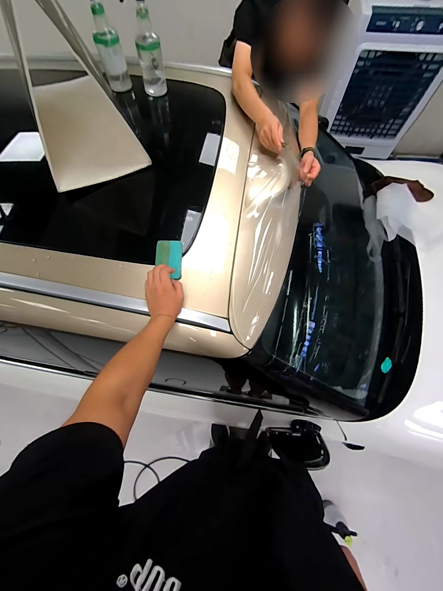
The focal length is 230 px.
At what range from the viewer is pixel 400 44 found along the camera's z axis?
5.624 ft

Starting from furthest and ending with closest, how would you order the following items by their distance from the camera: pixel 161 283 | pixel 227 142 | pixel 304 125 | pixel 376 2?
1. pixel 376 2
2. pixel 304 125
3. pixel 227 142
4. pixel 161 283

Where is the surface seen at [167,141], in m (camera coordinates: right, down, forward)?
(-0.255, -0.724, 1.084)

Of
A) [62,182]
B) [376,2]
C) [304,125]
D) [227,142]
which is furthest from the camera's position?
[376,2]

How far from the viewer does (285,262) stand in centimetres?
76.1

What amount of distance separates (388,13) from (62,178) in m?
2.495

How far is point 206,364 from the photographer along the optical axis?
232.6cm

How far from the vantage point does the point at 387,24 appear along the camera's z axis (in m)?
1.623

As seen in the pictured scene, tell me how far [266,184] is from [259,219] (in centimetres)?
14.2

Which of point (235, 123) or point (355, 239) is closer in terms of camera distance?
point (235, 123)

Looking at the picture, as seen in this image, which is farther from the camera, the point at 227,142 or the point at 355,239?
the point at 355,239

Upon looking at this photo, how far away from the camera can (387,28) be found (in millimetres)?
1637

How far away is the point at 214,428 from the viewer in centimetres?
131.0

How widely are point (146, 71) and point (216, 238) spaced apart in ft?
2.436

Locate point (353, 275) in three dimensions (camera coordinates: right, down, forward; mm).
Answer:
(1379, -213, 2417)

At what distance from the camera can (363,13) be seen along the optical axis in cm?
168.1

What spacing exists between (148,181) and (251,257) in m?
0.468

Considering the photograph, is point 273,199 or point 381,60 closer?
point 273,199

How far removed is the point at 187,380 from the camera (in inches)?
88.47

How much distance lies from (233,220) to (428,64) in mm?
2393

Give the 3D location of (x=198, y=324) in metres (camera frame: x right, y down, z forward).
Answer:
(-0.064, 0.082, 0.651)

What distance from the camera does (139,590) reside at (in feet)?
0.524

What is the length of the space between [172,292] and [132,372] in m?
0.234
